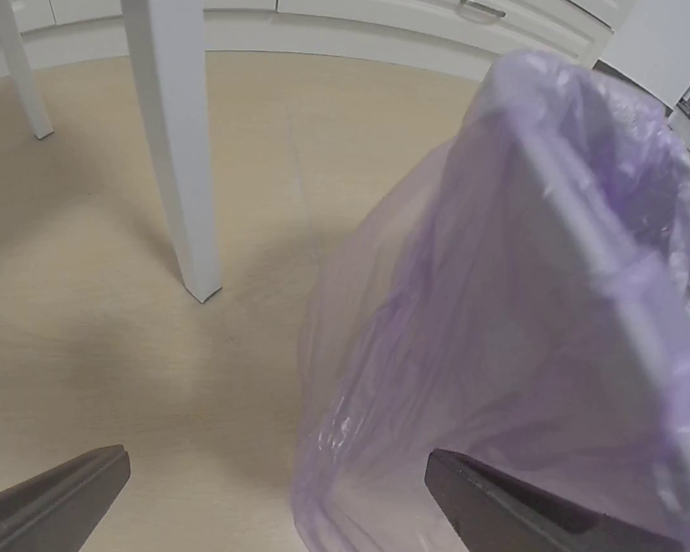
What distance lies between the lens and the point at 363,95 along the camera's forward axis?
548mm

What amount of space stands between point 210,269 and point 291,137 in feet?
0.869

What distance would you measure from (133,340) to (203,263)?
9.5cm

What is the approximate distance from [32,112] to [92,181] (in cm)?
15.8

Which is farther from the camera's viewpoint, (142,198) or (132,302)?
(142,198)

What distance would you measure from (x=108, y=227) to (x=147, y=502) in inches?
10.45

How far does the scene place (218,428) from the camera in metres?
0.228

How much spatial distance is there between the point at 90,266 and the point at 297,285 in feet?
0.673

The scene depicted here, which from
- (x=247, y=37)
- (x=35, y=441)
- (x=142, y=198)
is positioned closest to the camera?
(x=35, y=441)

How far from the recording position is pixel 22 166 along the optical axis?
299mm

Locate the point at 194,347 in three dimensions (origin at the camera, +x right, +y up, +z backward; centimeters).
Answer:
(-12.4, -6.0, -25.4)

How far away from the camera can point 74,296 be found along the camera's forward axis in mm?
242

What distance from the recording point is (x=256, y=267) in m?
0.312

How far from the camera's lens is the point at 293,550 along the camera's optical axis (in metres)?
0.197

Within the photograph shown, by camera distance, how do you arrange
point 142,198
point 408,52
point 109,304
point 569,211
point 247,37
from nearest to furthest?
point 569,211, point 109,304, point 142,198, point 247,37, point 408,52

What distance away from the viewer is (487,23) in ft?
1.937

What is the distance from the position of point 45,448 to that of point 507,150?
32.8 cm

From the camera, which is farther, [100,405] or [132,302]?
[132,302]

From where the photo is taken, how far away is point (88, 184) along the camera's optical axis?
31.0 centimetres

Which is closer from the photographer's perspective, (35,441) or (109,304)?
(35,441)

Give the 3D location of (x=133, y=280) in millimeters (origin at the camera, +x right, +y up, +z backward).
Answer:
(-194, -3, -268)

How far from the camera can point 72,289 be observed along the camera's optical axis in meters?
0.244

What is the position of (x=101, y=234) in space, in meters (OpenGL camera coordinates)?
(-0.246, 0.046, -0.282)
